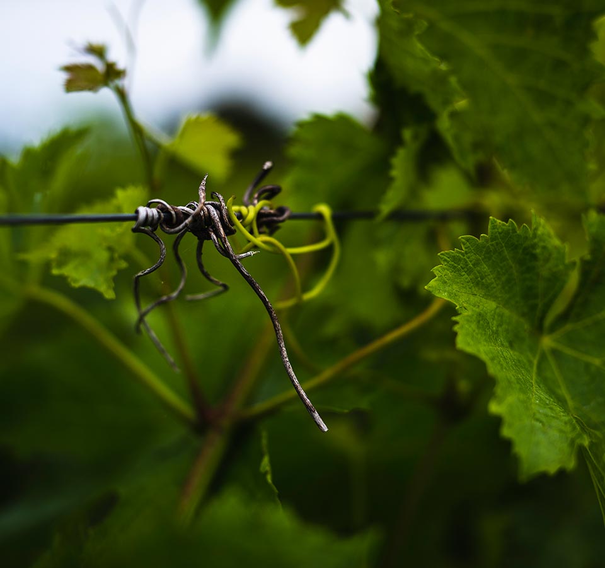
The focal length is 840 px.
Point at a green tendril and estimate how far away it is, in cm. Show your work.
Pixel: (287, 250)
Opposite edges: (227, 204), (330, 277)
Size in the image = sqrt((330 - 227)^2 + (277 - 204)^2) = 126 px
Real size: about 4.9 cm
Distance from the camera = focal length * real size / size in the image = 840 * 4.9 / 126 = 32.7 cm
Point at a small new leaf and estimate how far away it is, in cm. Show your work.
Pixel: (82, 77)
Opposite edges: (61, 70), (104, 80)
Size in the image = sqrt((104 - 61)^2 + (80 - 70)^2) = 44 px
Real size: about 1.8 cm
Distance from the camera = focal length * real size / size in the image = 840 * 1.8 / 44 = 34.4 cm
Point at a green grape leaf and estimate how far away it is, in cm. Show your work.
Pixel: (93, 245)
Opposite edges: (57, 274), (146, 192)
Size in the image = sqrt((146 - 57)^2 + (274 - 192)^2) = 121 px
Real size: about 4.7 cm
Distance from the camera = focal length * real size / size in the image = 840 * 4.7 / 121 = 32.6 cm
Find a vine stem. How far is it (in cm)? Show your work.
Pixel: (345, 362)
Opposite edges: (239, 419), (443, 305)
Size in the image = sqrt((443 - 239)^2 + (419 - 305)^2) = 234 px
Real size: about 9.9 cm
Distance from the camera = focal length * real size / size in the image = 840 * 9.9 / 234 = 35.5 cm
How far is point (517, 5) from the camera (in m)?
0.40
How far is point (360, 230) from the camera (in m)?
0.45
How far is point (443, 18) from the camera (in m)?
0.40
